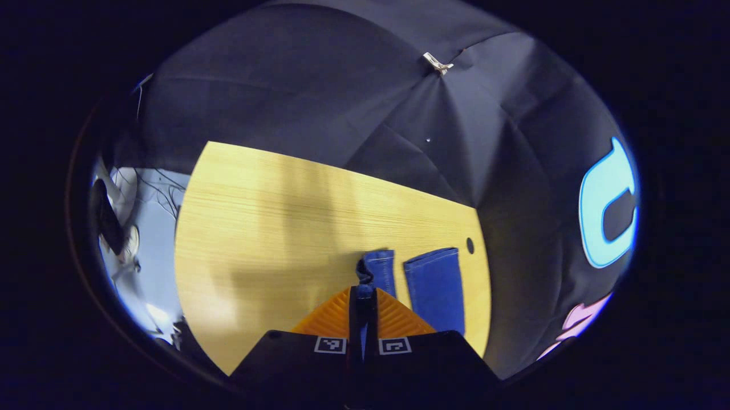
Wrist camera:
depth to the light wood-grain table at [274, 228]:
8 in
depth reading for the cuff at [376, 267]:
10 in
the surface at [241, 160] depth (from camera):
9 in
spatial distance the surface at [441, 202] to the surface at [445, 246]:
5 in
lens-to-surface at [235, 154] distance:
9 in
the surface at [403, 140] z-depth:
22 in
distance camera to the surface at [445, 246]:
15 in
